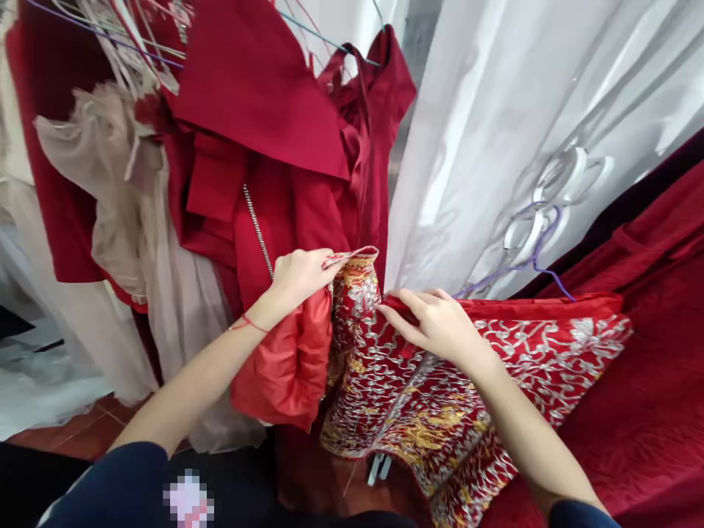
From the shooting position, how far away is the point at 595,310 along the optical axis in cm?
33.6

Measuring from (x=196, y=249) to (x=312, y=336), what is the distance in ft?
1.085

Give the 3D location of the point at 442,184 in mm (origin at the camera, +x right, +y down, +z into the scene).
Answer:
(239, -280, 612)

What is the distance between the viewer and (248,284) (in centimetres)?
48.5

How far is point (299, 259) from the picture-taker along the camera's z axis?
295mm

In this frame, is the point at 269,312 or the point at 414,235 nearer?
the point at 269,312

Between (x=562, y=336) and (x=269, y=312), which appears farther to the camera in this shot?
(x=562, y=336)

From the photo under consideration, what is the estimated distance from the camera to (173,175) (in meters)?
0.328

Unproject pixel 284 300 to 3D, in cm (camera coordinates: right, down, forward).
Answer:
(-8.3, 5.8, 28.3)

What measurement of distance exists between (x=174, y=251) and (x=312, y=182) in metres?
0.341

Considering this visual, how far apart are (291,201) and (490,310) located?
1.221 ft

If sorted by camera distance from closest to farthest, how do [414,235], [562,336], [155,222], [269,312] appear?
[269,312]
[562,336]
[155,222]
[414,235]

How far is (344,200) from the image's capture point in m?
0.427

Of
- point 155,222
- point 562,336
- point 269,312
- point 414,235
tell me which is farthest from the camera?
point 414,235

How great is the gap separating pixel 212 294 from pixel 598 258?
0.773m

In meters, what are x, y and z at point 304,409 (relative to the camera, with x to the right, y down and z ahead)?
(-0.086, 0.348, 0.416)

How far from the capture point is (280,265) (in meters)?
0.307

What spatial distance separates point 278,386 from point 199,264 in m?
0.348

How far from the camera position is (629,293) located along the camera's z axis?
350 millimetres

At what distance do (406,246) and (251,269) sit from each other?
451 millimetres

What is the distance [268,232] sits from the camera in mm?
441

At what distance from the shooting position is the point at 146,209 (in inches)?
17.19

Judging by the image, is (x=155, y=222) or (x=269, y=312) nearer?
(x=269, y=312)
